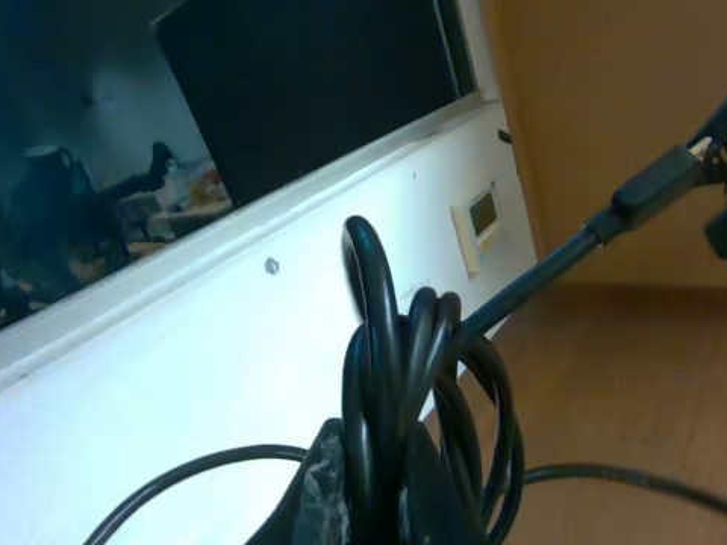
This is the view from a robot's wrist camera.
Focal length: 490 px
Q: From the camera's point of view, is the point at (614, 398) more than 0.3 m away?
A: Yep.
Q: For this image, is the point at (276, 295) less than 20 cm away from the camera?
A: Nope.
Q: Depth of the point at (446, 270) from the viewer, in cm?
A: Close to 77.0 cm.
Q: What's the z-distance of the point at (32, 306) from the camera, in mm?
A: 423 mm from the camera.
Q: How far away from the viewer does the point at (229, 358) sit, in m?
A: Its depth is about 0.503 m.
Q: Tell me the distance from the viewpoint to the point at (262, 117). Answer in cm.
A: 58.4 cm or so.
